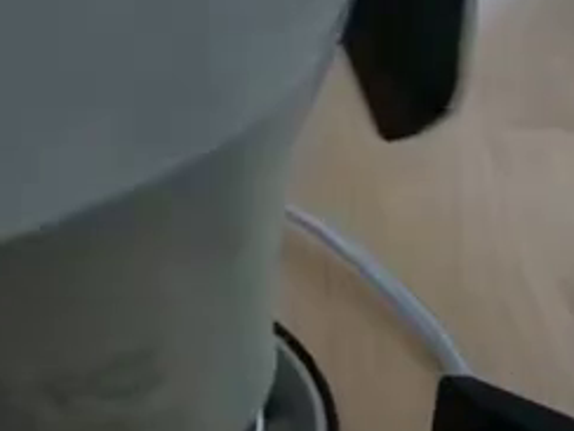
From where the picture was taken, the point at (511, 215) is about 26cm away.
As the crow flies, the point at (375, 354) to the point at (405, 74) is 13cm.
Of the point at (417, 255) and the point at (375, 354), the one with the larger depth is the point at (417, 255).
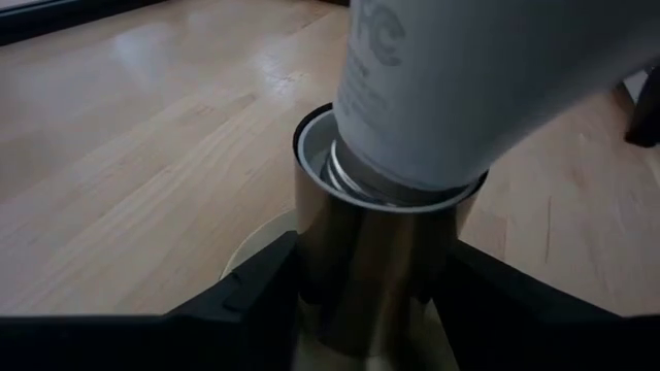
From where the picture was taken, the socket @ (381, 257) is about 7cm away.
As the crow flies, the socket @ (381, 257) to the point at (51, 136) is 22cm.
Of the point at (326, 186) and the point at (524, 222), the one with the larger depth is the point at (524, 222).
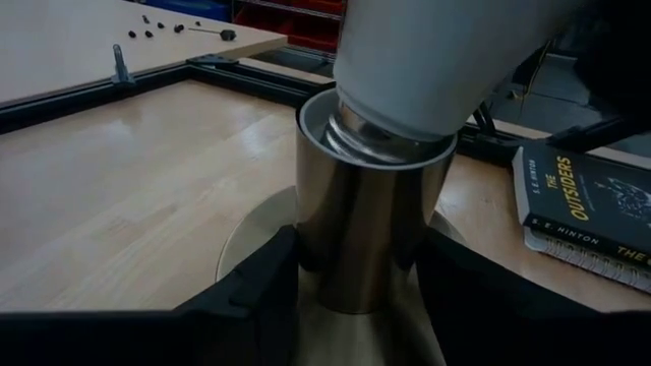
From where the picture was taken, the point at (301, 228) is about 10cm away.
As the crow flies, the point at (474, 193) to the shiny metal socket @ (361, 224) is 31cm.
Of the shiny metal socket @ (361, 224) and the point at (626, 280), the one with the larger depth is the point at (626, 280).
